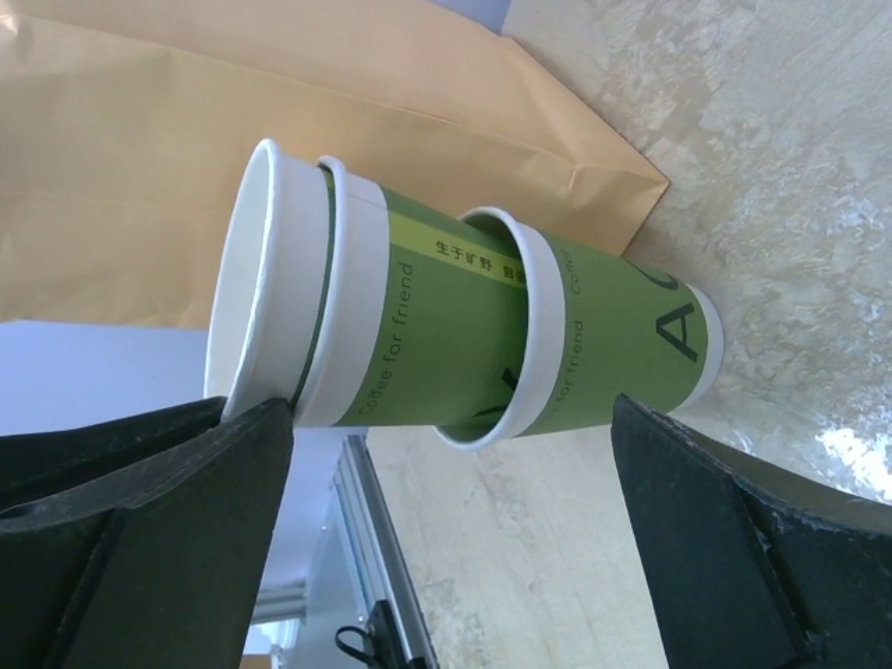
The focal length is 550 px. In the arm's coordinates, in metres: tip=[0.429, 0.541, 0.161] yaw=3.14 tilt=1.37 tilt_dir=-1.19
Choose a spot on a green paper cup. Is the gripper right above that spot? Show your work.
Green paper cup: pixel (446, 335)
Going straight down, the gripper lands at: (764, 431)
Offset right in the picture ≈ 0.000 m
Offset up in the picture ≈ 0.020 m
Picture right, in the arm's axes = (cos(yaw), sin(yaw)) = (cos(3.14), sin(3.14)) = (-1.000, 0.002)
Picture up, in the arm's axes = (-sin(yaw), cos(yaw)) = (-0.002, -1.000)
Move = offset right * picture right + offset up * picture up = 0.000 * (-1.000, 0.002) + 0.020 * (-0.002, -1.000) = (0.000, -0.020) m
New position = tip + move = (0.429, 0.541) + (0.000, -0.020) = (0.429, 0.521) m
Length of the move = sqrt(0.000^2 + (-0.020)^2) = 0.02000 m
Lined up (within 0.02 m)? 0.02000 >= 0.02, so no
